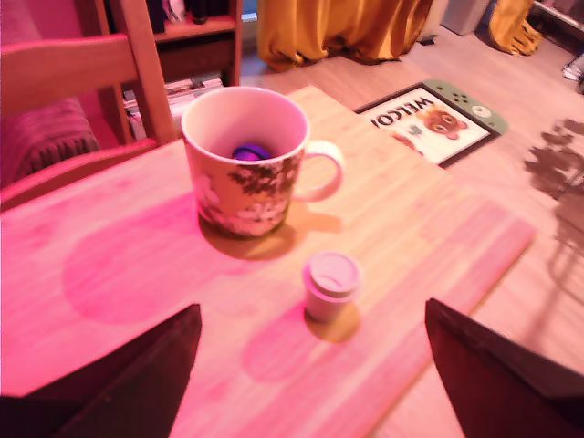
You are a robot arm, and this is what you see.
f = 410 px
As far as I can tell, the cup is 24 centimetres from the camera.
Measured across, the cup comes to 9 centimetres.
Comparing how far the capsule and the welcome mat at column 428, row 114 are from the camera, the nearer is the capsule.
